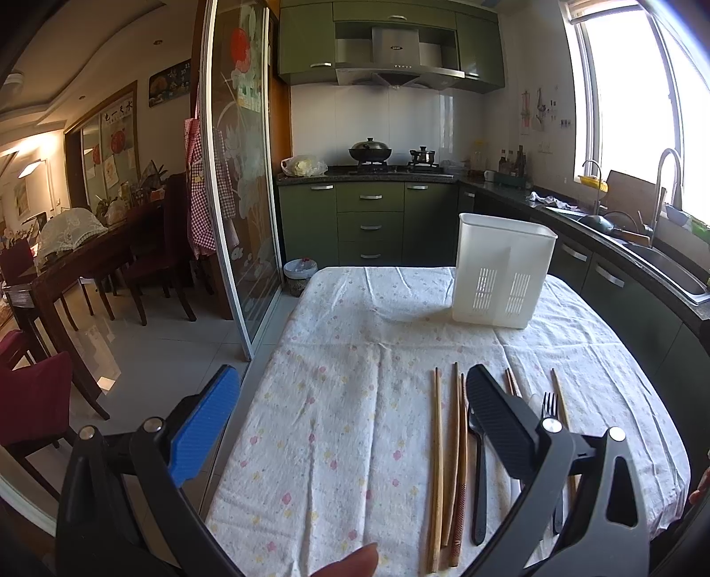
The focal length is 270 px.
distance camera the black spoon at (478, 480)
It's about 0.186 metres away.
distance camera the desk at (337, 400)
It's about 0.288 metres away.
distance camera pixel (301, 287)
It's about 1.908 metres away.
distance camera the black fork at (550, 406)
It's about 0.240 metres away.
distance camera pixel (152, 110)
It's about 1.797 metres away.
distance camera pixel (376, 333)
It's about 0.390 metres away.
